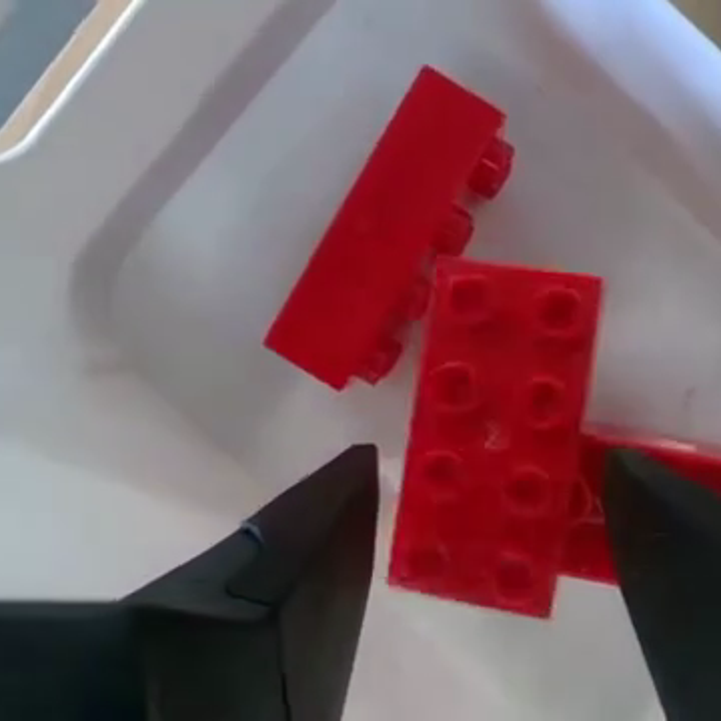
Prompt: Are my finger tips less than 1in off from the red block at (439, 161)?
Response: no

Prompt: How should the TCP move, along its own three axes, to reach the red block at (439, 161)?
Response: 0.4in left / 2.0in up / 1.5in forward

